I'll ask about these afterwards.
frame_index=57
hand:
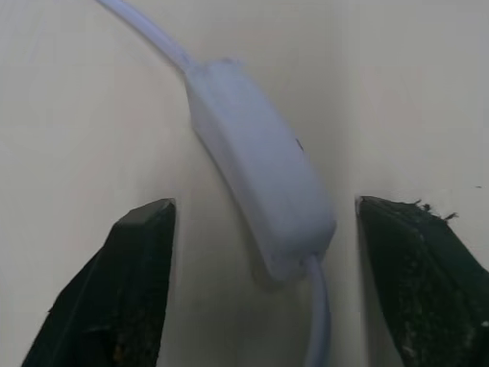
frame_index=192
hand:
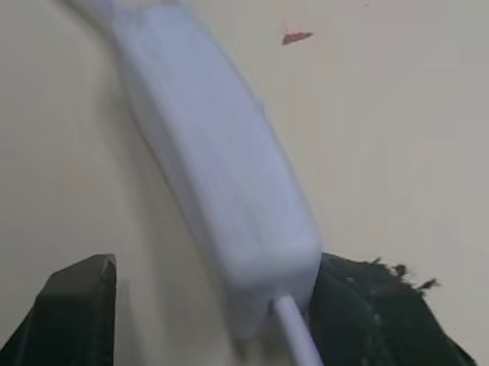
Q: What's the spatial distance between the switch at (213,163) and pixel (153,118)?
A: 18 mm
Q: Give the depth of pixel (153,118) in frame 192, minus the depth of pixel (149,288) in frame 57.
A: 28 mm
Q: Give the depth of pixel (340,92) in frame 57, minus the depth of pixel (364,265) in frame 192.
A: 29 mm
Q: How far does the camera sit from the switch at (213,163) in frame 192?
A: 93 mm
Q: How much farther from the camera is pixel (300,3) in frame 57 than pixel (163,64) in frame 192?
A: 30 mm
